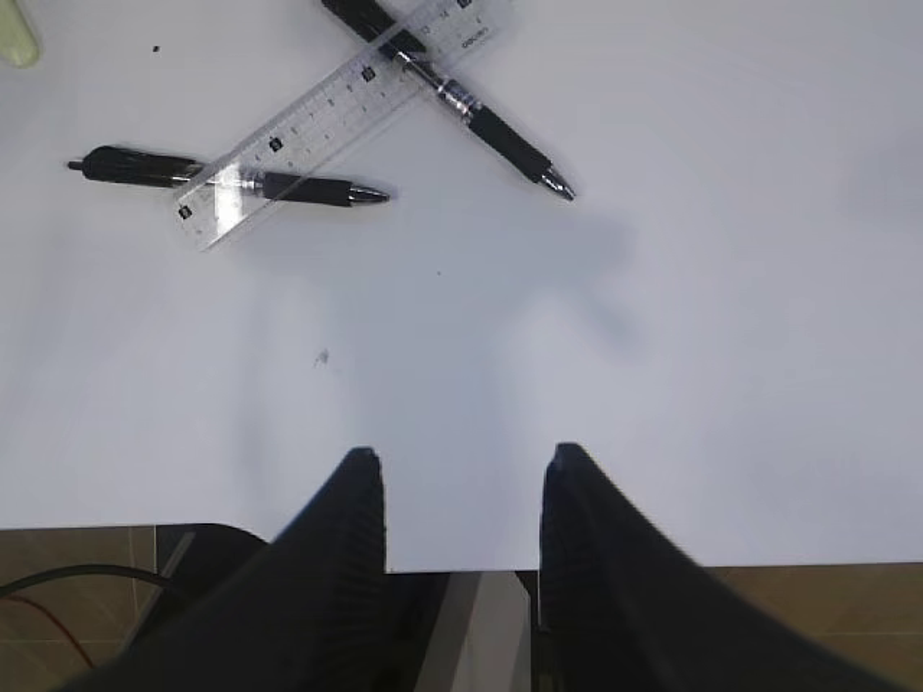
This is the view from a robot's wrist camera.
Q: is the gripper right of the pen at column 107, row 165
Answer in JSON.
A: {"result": true}
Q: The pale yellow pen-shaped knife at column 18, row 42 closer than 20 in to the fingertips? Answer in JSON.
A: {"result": true}
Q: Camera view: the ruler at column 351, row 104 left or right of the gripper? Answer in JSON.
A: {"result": "left"}
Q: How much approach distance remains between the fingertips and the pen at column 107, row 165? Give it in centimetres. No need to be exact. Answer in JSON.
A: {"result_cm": 22}
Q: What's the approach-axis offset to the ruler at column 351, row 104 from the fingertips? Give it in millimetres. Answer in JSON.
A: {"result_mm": 213}
